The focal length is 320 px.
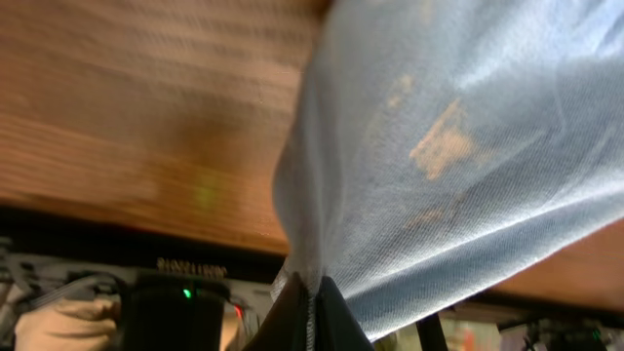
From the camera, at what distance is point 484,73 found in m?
0.132

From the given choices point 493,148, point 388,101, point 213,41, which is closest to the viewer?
point 213,41

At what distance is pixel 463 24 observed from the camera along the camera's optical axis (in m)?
0.116

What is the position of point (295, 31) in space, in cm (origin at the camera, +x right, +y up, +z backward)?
(-0.6, 5.3, -11.4)

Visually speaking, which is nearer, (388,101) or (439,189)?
(388,101)

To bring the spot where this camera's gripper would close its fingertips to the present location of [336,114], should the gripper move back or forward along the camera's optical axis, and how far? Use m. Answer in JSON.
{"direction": "forward", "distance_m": 0.041}

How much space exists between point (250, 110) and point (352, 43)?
0.173ft

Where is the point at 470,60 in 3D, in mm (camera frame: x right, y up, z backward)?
(63, 46, -126)

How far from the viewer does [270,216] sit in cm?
21.0

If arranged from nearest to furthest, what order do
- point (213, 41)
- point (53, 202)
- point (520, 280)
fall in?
point (213, 41)
point (53, 202)
point (520, 280)

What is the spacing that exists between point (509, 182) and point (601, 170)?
0.053m

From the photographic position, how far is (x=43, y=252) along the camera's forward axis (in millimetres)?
177

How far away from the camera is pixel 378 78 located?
12.8cm

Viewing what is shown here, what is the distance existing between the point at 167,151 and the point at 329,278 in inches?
4.40

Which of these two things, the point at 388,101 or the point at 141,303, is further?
the point at 141,303

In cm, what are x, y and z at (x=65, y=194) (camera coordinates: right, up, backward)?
(-14.2, -1.0, -18.0)

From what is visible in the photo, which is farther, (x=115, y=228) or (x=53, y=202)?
(x=115, y=228)

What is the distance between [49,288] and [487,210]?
0.946 ft

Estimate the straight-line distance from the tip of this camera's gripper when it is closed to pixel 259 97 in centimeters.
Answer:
8.2

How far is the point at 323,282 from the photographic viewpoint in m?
0.085

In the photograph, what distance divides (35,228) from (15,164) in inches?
2.67

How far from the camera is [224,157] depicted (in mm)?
164

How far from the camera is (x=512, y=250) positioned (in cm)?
23.2

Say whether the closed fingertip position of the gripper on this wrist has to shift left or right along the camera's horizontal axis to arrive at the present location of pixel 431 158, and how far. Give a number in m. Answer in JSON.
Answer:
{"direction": "right", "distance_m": 0.061}

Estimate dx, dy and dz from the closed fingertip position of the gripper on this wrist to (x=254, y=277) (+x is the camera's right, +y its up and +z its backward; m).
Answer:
(-0.042, -0.040, -0.136)

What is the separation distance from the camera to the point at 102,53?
0.381 ft

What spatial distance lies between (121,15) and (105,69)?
0.025 metres
